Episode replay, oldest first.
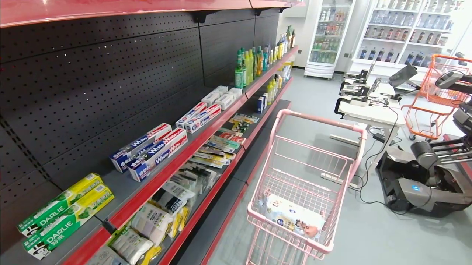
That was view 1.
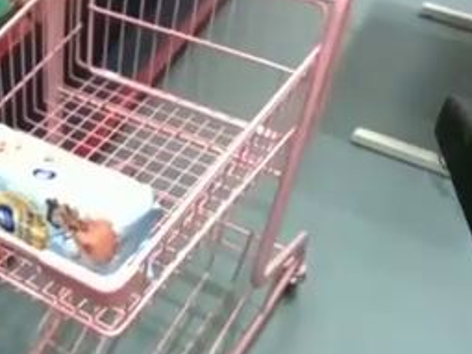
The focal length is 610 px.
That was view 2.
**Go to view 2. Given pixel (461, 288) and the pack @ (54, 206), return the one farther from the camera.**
pixel (461, 288)

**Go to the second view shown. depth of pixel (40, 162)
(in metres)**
around 0.61 metres

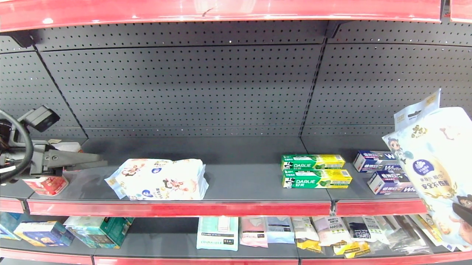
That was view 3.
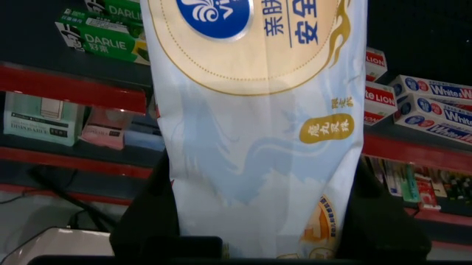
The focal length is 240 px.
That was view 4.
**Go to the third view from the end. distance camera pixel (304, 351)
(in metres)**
around 1.29 metres

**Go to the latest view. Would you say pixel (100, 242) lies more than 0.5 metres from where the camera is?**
yes

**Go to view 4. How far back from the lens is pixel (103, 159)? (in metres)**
around 0.70 metres

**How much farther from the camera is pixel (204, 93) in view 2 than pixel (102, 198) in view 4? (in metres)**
0.71 metres

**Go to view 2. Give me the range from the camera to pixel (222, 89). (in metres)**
around 1.80 metres

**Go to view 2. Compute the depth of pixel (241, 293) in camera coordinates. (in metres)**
around 1.36 metres

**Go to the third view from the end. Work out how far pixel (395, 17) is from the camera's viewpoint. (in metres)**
around 2.10 metres

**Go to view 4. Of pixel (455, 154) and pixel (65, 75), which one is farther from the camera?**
pixel (455, 154)

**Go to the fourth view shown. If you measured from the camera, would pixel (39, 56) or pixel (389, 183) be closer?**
pixel (39, 56)

